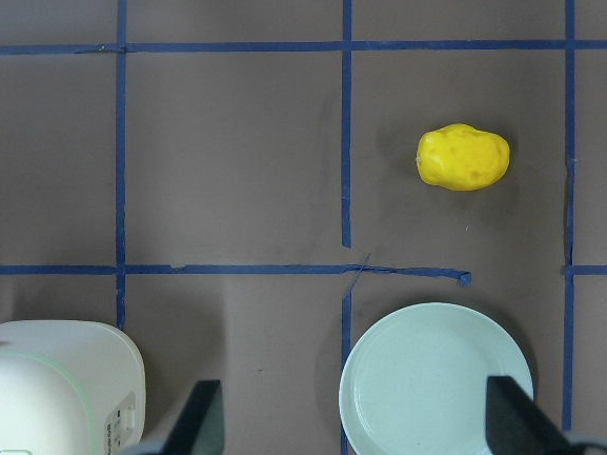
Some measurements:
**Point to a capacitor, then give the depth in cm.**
not in view

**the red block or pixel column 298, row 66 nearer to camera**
not in view

